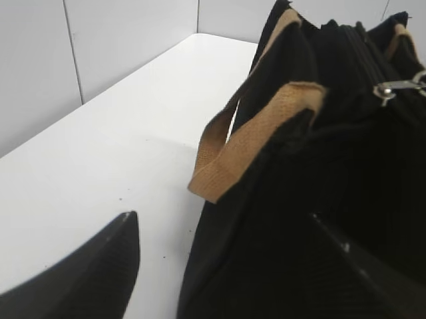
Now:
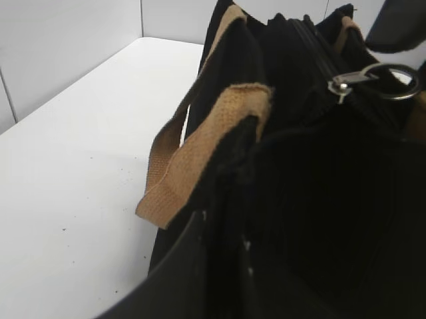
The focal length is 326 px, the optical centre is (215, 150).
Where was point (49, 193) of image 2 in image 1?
[109, 166]
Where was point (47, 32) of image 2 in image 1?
[114, 24]
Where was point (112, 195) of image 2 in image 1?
[163, 174]
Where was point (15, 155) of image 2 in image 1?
[82, 131]
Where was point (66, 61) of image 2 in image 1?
[128, 52]
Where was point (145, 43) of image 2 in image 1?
[199, 39]
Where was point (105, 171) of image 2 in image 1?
[158, 152]
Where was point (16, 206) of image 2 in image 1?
[82, 175]
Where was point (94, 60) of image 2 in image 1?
[152, 53]
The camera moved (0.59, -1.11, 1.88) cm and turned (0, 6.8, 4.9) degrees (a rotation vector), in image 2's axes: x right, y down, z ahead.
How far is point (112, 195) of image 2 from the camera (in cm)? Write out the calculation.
Match in image 1: (163, 174)
Lens distortion: small
With the camera's turn undone = (163, 174) rotated by (0, -6.8, -4.9) degrees = (125, 181)
Disparity in y = 181 - 195 = -14 px
Pixels from centre = 181 - 150 = 31 px
Depth = (focal length × move down - pixels from centre × move ahead) / disparity = (326 × (-1.11) - 31 × 1.88) / (-14) = (-361.86 - 58.28) / (-14) = -420.14 / (-14) = 30.0 cm
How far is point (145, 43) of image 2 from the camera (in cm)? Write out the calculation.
Match in image 1: (199, 39)
Lens distortion: small
With the camera's turn undone = (199, 39) rotated by (0, -6.8, -4.9) degrees = (150, 41)
Disparity in x = 150 - 145 = 5 px, too small to triangulate
Depth ≈ 63.7 cm
